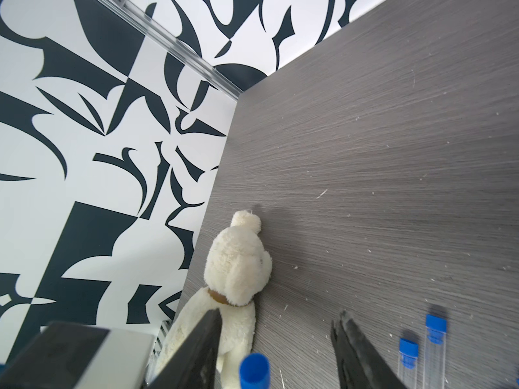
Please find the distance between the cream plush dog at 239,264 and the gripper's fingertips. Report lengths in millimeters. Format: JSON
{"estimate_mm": 226}

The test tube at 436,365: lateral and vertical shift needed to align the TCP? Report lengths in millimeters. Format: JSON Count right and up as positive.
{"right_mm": 136, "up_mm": -126}

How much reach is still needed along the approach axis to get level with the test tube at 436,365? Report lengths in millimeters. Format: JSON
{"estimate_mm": 50}

